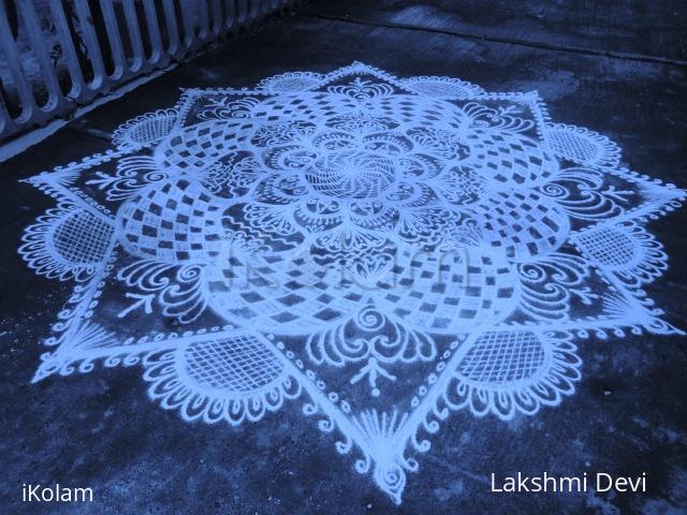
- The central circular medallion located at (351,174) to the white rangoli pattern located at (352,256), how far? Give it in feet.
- ~2.0 feet.
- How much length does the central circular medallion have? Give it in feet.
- ~1.3 feet.
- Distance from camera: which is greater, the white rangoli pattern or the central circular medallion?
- The central circular medallion.
